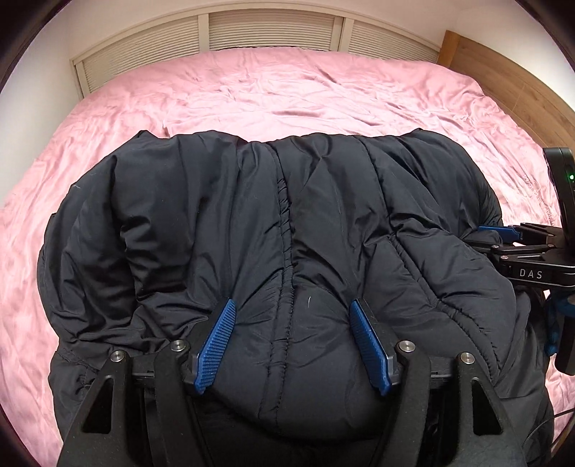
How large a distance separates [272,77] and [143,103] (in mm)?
333

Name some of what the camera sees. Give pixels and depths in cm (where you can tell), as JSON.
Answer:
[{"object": "wooden board", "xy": [503, 79]}, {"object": "black puffer jacket", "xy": [272, 223], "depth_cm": 12.7}]

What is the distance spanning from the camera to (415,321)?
9.7cm

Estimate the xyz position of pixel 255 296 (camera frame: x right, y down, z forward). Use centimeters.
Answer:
(-1.8, 2.6, 10.8)

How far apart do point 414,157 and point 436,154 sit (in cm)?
2.9

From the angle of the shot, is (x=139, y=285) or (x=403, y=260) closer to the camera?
(x=139, y=285)

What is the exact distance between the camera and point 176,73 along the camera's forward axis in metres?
0.490

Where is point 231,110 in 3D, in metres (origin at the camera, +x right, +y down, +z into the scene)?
(-0.107, -0.241, 0.335)

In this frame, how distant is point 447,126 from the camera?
17.79 inches

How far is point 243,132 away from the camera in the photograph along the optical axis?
0.299 m

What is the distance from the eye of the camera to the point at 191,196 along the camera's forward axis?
11.6 cm

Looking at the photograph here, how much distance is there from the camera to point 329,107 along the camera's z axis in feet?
1.254

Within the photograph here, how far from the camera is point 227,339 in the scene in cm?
8.6

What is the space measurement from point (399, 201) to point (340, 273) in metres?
0.068

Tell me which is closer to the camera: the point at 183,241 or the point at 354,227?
the point at 183,241

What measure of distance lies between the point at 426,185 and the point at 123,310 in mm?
237

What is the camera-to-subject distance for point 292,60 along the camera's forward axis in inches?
22.17

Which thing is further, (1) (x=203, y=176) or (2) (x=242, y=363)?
(1) (x=203, y=176)
